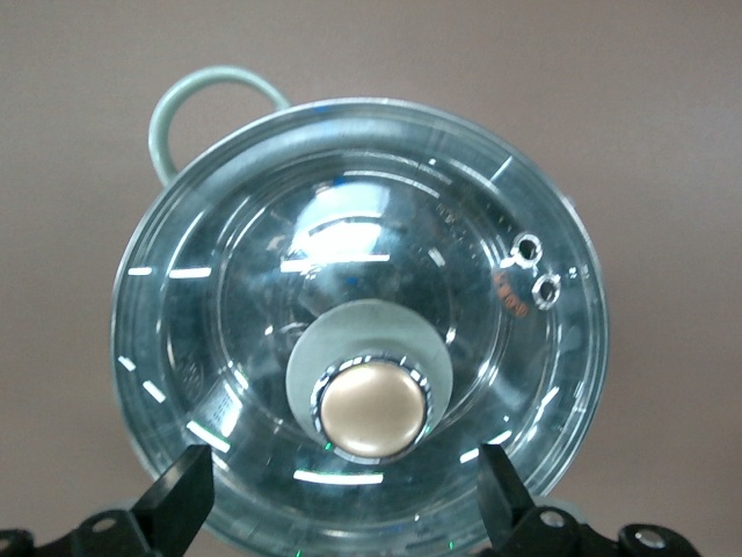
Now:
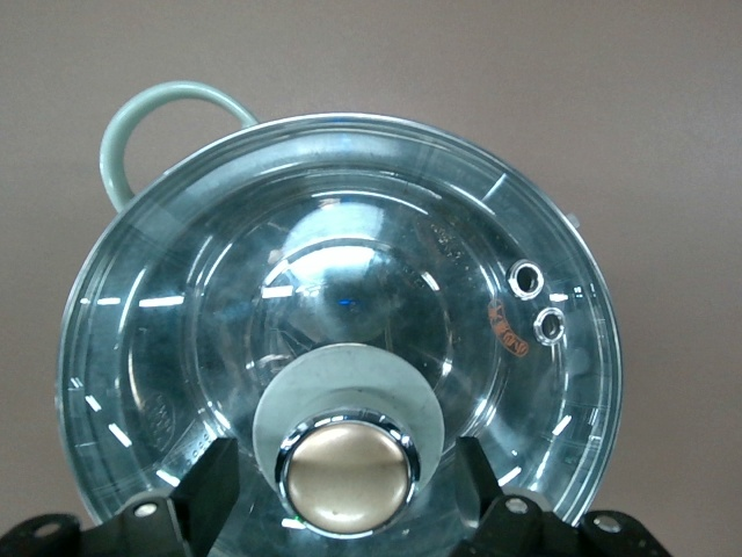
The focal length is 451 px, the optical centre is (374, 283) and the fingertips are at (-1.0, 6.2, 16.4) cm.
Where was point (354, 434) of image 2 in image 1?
[379, 373]
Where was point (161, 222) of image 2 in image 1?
[202, 195]
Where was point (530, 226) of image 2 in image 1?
[531, 205]
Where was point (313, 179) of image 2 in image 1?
[334, 160]
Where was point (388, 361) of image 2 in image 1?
[406, 316]
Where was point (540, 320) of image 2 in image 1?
[538, 287]
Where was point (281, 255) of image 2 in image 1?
[300, 230]
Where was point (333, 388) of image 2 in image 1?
[357, 338]
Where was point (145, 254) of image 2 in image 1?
[184, 227]
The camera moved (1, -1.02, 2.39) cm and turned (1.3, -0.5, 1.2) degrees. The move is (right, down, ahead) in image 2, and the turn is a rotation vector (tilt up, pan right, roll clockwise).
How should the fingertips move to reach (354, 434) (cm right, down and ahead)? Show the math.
Match in image 1: (379, 373)
Lens distortion: small
With the camera's turn undone = (379, 373) rotated by (-1.3, 0.5, -1.2) degrees = (385, 384)
Parallax in y = 384 - 434 = -50 px
Pixels from centre = 384 - 283 = 101 px
Depth = (focal length × move down - pixels from centre × move ahead) / parallax = (451 × (-1.02) - 101 × 2.39) / (-50) = (-460.02 - 241.39) / (-50) = -701.41 / (-50) = 14.0 cm
Right of the camera = (x - centre x) × depth / focal length = (354 - 374) × 14.0 / 451 = -0.6 cm
Down from the camera = (y - centre y) × depth / focal length = (434 - 283) × 14.0 / 451 = 4.7 cm
Offset = (right, down, depth) - fingertips = (-0.6, 4.7, 14.0) - (-1.0, 6.2, 16.4) = (0.4, -1.5, -2.4) cm
Between the fingers? maybe
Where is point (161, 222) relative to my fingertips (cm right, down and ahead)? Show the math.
Match in image 1: (202, 195)
Lens distortion: small
With the camera's turn undone = (202, 195) rotated by (-1.3, 0.5, -1.2) degrees = (205, 209)
Parallax in x = 205 - 161 = 44 px
Pixels from centre = 205 - 374 = -169 px
Depth = (focal length × move right - pixels from centre × move ahead) / parallax = (451 × 1 - (-169) × 2.39) / 44 = (451 - (-403.91)) / 44 = 854.91 / 44 = 19.4 cm
Right of the camera = (x - centre x) × depth / focal length = (161 - 374) × 19.4 / 451 = -9.2 cm
Down from the camera = (y - centre y) × depth / focal length = (222 - 283) × 19.4 / 451 = -2.6 cm
Offset = (right, down, depth) - fingertips = (-9.2, -2.6, 19.4) - (-1.0, 6.2, 16.4) = (-8.2, -8.8, 3.0) cm
Between the fingers? no
